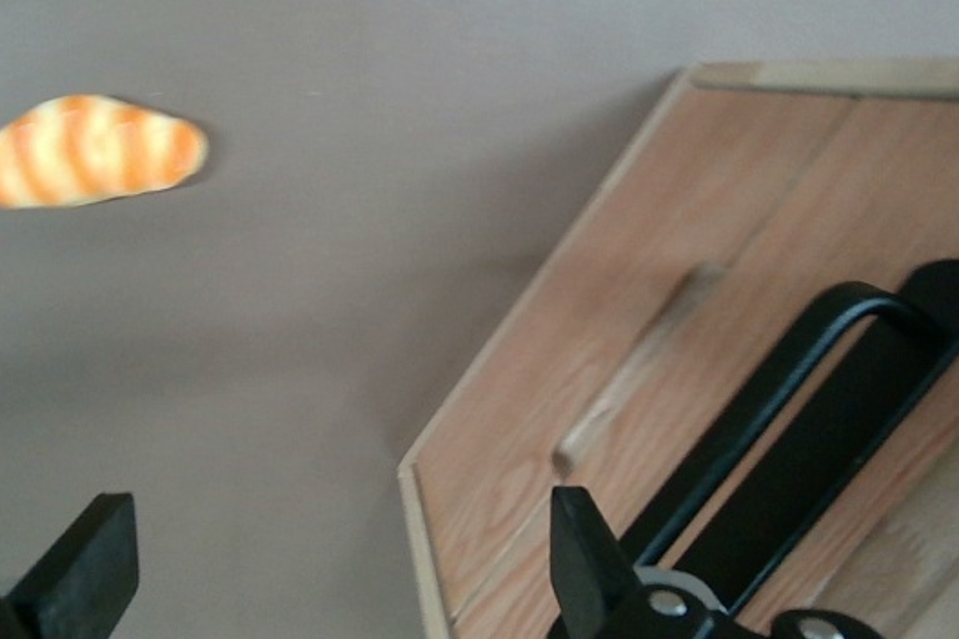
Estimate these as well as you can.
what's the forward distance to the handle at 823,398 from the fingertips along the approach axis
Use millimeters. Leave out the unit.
60
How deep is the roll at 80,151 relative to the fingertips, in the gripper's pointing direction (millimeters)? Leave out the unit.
244
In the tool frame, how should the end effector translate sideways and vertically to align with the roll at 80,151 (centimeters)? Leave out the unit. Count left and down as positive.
(16.0, -6.4)
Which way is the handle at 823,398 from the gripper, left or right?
right
